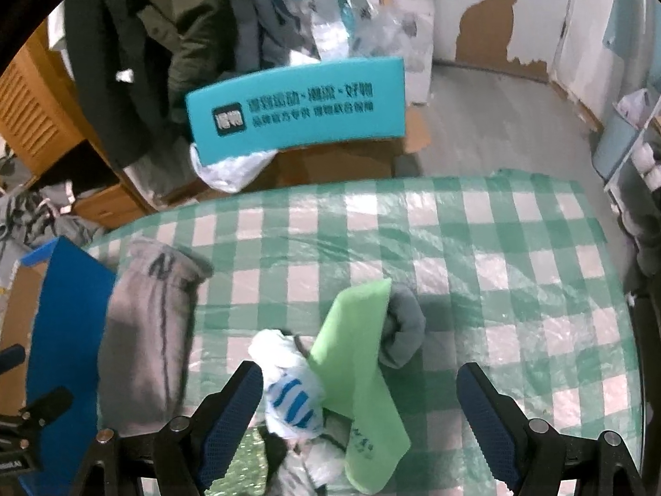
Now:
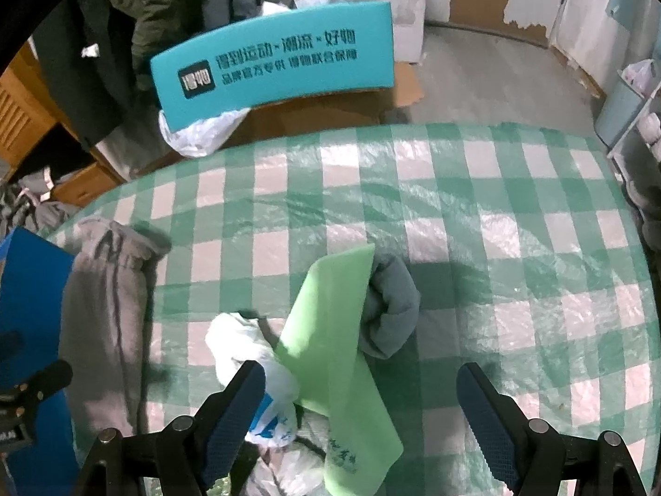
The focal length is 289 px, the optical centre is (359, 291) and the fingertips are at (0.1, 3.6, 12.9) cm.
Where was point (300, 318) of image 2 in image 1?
[327, 337]
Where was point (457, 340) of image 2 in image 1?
[455, 356]
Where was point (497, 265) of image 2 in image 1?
[489, 296]
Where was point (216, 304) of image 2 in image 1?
[254, 323]
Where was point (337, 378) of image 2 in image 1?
[359, 384]
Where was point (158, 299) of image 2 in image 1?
[200, 317]
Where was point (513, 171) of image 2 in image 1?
[504, 216]
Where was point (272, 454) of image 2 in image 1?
[302, 446]
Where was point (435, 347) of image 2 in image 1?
[437, 361]
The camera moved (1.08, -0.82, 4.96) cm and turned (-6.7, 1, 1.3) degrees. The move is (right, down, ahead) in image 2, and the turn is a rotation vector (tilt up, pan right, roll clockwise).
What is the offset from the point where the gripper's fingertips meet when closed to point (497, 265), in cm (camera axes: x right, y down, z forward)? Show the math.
Match in image 1: (489, 296)
Lens distortion: too large to triangulate
Estimated depth ≈ 19.9 cm
Right of the camera ≈ 10.4 cm
Down from the camera ≈ -1.9 cm
Offset = (right, down, depth) - fingertips = (10.4, -1.9, 19.9) - (0.1, 3.6, 12.9) = (10.3, -5.5, 7.0) cm
If I closed now, would that point be between the fingertips? no
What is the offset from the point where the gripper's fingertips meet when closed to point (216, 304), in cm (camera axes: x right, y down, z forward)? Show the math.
Match in image 1: (254, 323)
Lens distortion: too large to triangulate
Estimated depth ≈ 20.8 cm
Right of the camera ≈ -11.3 cm
Down from the camera ≈ 1.0 cm
Offset = (right, down, depth) - fingertips = (-11.3, 1.0, 20.8) - (0.1, 3.6, 12.9) = (-11.4, -2.6, 7.9) cm
If I closed now, would that point be between the fingertips? no
